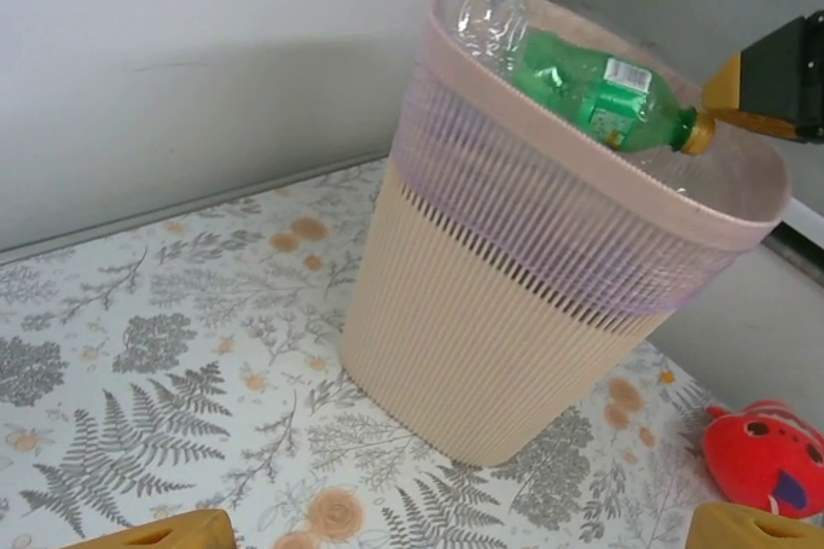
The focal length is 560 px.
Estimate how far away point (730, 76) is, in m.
0.353
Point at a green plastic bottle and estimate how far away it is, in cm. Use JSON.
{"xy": [612, 97], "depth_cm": 36.9}
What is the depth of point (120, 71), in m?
0.464
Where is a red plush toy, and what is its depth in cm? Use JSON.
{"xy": [770, 461], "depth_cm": 52.7}
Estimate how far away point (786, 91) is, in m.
0.334
